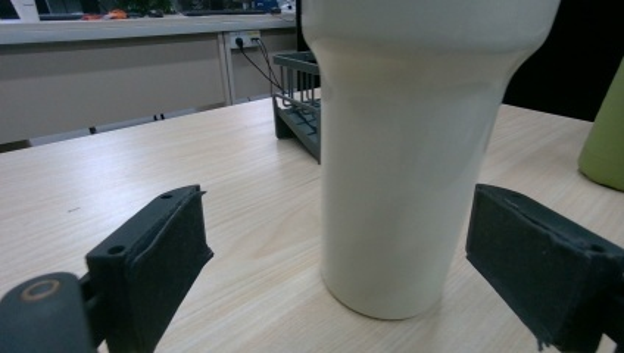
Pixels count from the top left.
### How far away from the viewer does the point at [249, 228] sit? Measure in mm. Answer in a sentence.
The distance between the camera and the point at [249, 228] comes out to 244 millimetres.

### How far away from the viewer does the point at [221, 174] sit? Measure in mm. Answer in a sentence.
The distance between the camera and the point at [221, 174] comes out to 328 millimetres.

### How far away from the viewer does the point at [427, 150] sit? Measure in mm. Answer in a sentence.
The distance between the camera and the point at [427, 150] comes out to 121 millimetres.

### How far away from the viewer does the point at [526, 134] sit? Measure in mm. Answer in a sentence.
The distance between the camera and the point at [526, 134] comes out to 400 millimetres.

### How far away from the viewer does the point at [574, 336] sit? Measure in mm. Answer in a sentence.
The distance between the camera and the point at [574, 336] comes out to 64 millimetres.

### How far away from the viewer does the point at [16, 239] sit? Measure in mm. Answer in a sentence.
The distance between the camera and the point at [16, 239] comes out to 238 millimetres.

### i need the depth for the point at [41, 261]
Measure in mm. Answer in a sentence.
The depth of the point at [41, 261] is 216 millimetres.

